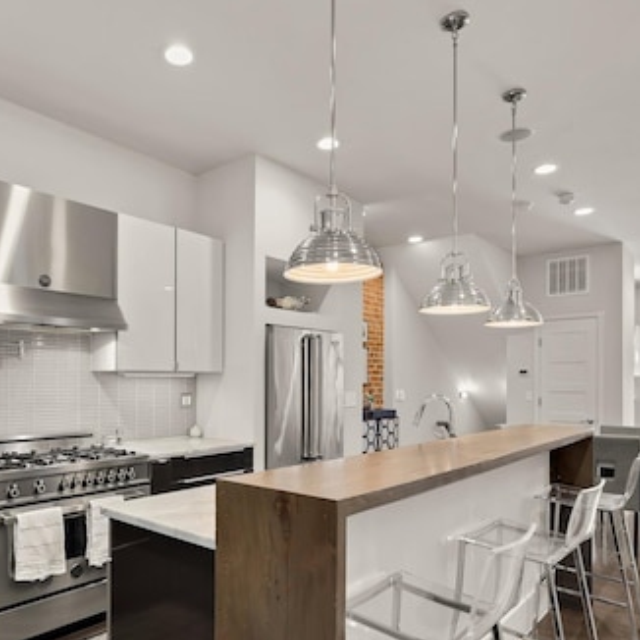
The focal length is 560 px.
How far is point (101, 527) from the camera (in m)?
2.86
